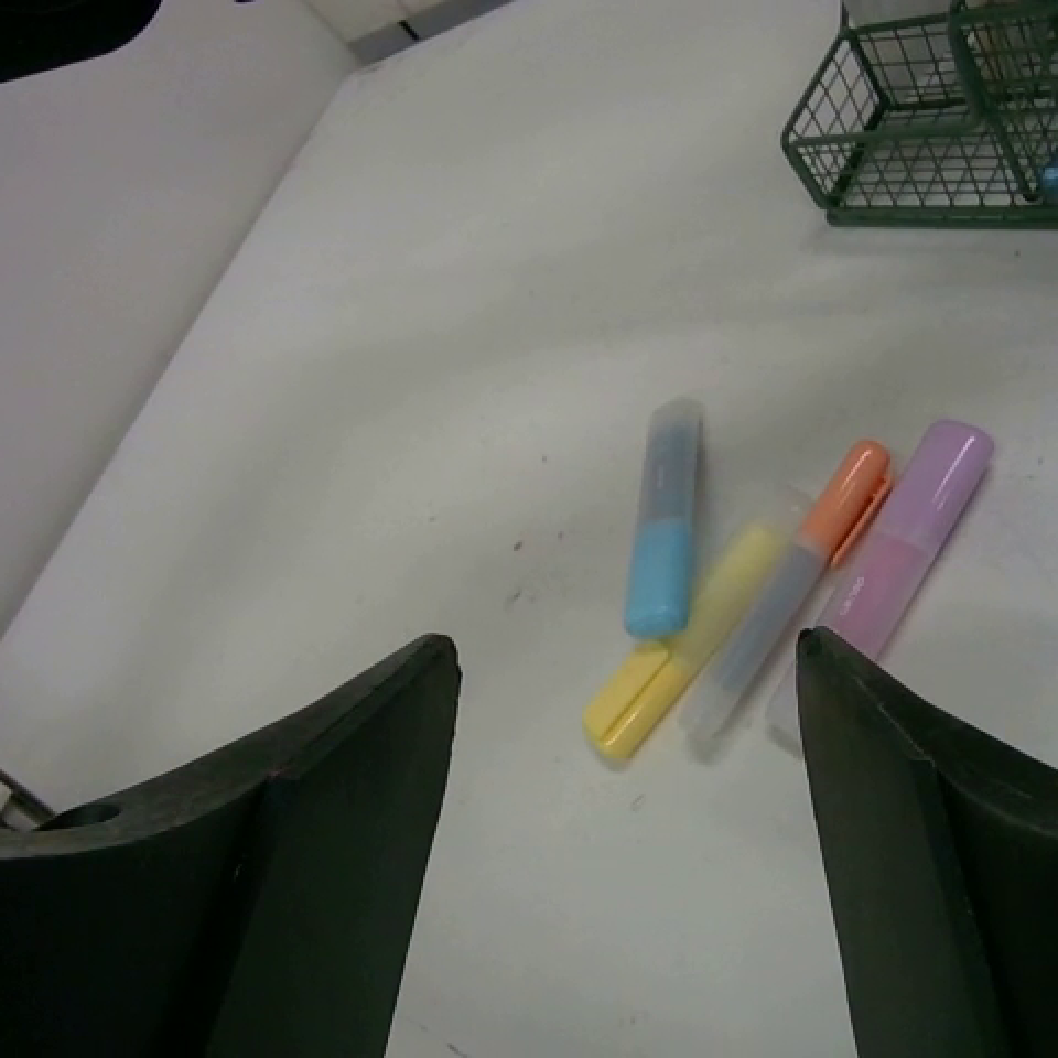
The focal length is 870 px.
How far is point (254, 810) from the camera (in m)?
0.076
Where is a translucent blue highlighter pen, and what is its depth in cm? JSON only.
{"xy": [660, 574], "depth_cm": 31.1}
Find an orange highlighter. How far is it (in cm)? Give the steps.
Position in the image: (856, 494)
Endpoints: (692, 739), (885, 447)
Span in the image = sqrt((885 - 692)**2 + (739 - 447)**2) = 350 px
True span ~ 12.0 cm
Depth = focal length * true span / span in the image = 870 * 12.0 / 350 = 29.8 cm
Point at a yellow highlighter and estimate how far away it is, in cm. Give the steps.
Position in the image: (660, 671)
Endpoints: (596, 746), (798, 499)
Span in the image = sqrt((798 - 596)**2 + (746 - 499)**2) = 319 px
True span ~ 11.9 cm
Depth = focal length * true span / span in the image = 870 * 11.9 / 319 = 32.5 cm
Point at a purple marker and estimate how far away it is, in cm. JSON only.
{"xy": [909, 530], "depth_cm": 28.2}
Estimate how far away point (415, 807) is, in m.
0.121
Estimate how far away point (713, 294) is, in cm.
41.4
